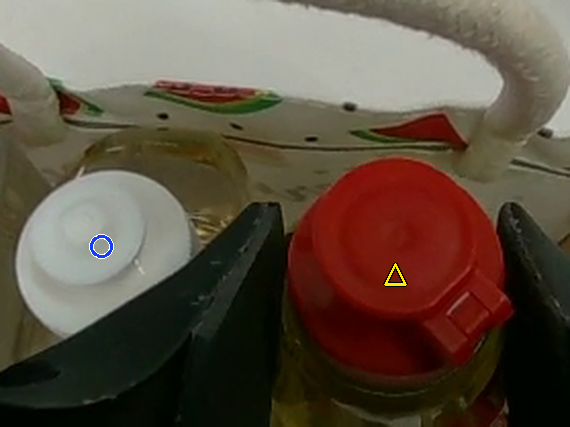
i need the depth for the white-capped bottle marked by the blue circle Around 131 millimetres
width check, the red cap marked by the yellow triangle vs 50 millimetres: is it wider No
